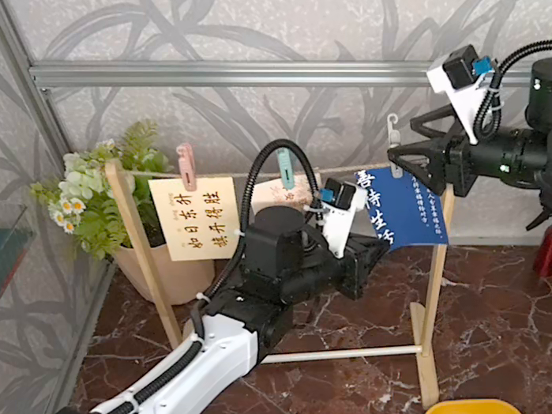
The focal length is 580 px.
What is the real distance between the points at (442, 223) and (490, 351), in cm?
37.1
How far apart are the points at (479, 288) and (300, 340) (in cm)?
37.0
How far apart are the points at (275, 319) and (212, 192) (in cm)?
19.5
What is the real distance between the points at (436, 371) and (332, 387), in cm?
18.3
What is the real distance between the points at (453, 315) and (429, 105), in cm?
38.9
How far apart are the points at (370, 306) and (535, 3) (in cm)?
58.4
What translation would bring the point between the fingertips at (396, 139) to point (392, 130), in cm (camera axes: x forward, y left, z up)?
-0.3, 0.6, 0.9
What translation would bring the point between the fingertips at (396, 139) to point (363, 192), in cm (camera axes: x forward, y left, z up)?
2.6, 4.0, -5.9
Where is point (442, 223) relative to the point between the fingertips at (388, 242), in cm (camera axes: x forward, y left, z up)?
-3.6, -7.1, 2.2
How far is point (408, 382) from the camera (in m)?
1.016
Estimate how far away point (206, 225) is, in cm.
76.1
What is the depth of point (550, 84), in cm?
55.2
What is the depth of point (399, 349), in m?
1.062
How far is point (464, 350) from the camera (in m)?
1.060
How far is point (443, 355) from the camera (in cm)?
105.3
